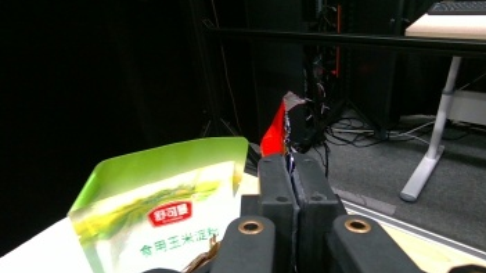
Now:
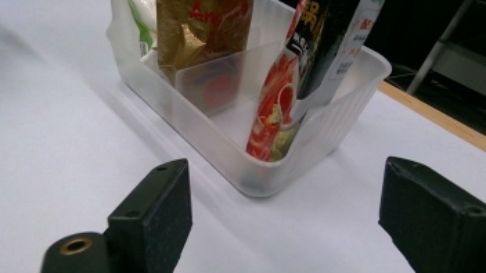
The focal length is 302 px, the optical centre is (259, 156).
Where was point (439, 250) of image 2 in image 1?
on the gripper
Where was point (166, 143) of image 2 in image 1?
out of view
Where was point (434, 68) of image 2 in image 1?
[449, 117]
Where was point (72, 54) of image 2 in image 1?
out of view
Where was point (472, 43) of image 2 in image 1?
[479, 81]
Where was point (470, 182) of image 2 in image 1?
out of view
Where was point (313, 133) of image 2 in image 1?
out of view
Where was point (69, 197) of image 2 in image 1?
out of view
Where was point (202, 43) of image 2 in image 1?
out of view
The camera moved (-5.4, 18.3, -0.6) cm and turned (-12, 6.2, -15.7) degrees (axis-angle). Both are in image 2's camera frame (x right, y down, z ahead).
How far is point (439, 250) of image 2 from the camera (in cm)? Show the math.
In image 1: it moves with the camera, so can't triangulate
Depth ≈ 7.4 cm
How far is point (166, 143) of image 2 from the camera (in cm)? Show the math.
In image 1: out of view, so can't triangulate
Depth ≈ 26.7 cm
